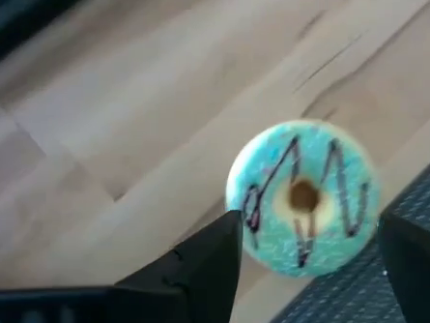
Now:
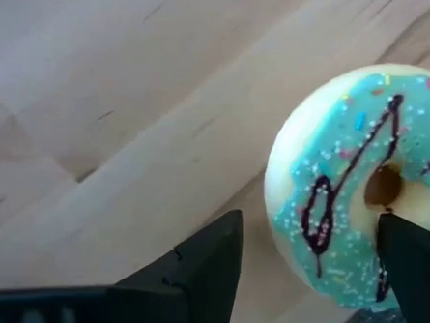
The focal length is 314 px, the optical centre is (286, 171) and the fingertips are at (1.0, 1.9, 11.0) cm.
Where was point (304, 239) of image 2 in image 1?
[245, 223]
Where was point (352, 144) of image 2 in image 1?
[270, 165]
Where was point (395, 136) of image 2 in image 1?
[296, 160]
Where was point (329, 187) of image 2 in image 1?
[257, 190]
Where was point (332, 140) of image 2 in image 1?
[258, 163]
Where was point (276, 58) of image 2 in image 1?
[239, 116]
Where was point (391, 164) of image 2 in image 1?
[303, 179]
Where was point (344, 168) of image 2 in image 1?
[265, 179]
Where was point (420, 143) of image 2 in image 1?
[314, 163]
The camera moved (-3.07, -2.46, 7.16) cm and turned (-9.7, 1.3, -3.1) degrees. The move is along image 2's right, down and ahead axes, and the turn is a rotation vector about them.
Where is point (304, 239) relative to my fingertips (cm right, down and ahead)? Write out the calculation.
Match in image 1: (245, 223)
Lens distortion: small
With the camera's turn undone = (245, 223) rotated by (9.7, -1.3, 3.1) degrees = (237, 167)
Parallax in y = 167 - 239 = -72 px
Pixels from centre = 167 - 171 = -4 px
Depth = (focal length * move down - pixels from centre * move ahead) / parallax = (314 * (-2.46) - (-4) * 7.16) / (-72) = (-772.44 - (-28.64)) / (-72) = -743.8 / (-72) = 10.3 cm
Right of the camera = (x - centre x) * depth / focal length = (304 - 286) * 10.3 / 314 = 0.6 cm
Down from the camera = (y - centre y) * depth / focal length = (239 - 171) * 10.3 / 314 = 2.2 cm
Offset = (right, down, depth) - fingertips = (0.6, 2.2, 10.3) - (1.0, 1.9, 11.0) = (-0.4, 0.3, -0.7) cm
Between the fingers? yes
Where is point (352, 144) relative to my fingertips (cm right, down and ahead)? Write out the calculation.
Match in image 1: (270, 165)
Lens distortion: small
With the camera's turn undone = (270, 165) rotated by (9.7, -1.3, 3.1) degrees = (264, 110)
Parallax in x = 264 - 352 = -88 px
Pixels from centre = 264 - 286 = -22 px
Depth = (focal length * move right - pixels from centre * move ahead) / parallax = (314 * (-3.07) - (-22) * 7.16) / (-88) = (-963.98 - (-157.52)) / (-88) = -806.46 / (-88) = 9.2 cm
Right of the camera = (x - centre x) * depth / focal length = (352 - 286) * 9.2 / 314 = 1.9 cm
Down from the camera = (y - centre y) * depth / focal length = (144 - 171) * 9.2 / 314 = -0.8 cm
Offset = (right, down, depth) - fingertips = (1.9, -0.8, 9.2) - (1.0, 1.9, 11.0) = (0.9, -2.7, -1.8) cm
Between the fingers? no
